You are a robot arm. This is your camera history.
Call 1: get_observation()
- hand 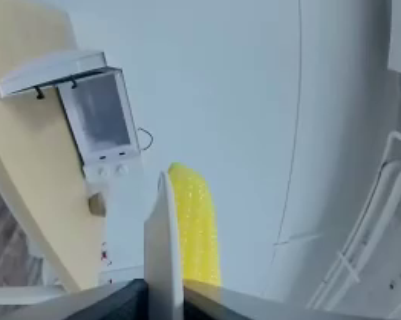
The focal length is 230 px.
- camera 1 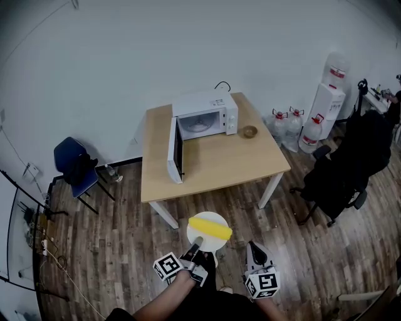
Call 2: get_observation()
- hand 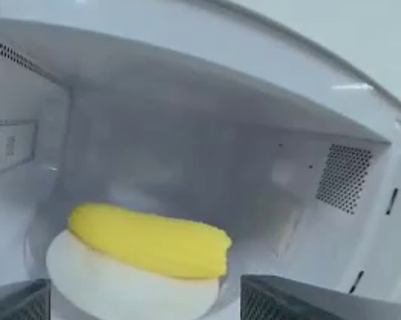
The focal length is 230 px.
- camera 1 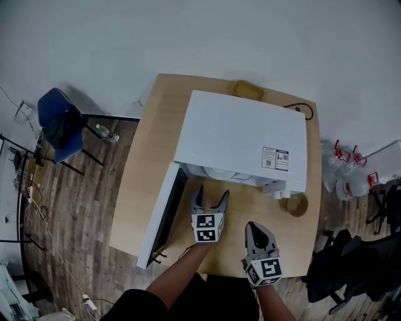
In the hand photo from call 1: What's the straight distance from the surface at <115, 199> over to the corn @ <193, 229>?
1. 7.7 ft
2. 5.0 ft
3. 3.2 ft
2. 5.0 ft
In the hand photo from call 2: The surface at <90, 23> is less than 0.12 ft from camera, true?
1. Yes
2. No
2. No
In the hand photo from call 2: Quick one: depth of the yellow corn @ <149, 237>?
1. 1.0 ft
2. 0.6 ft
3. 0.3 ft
2. 0.6 ft
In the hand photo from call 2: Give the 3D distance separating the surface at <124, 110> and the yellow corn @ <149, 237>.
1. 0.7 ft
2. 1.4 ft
1. 0.7 ft
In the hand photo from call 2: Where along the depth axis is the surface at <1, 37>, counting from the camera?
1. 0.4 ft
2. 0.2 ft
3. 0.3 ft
3. 0.3 ft
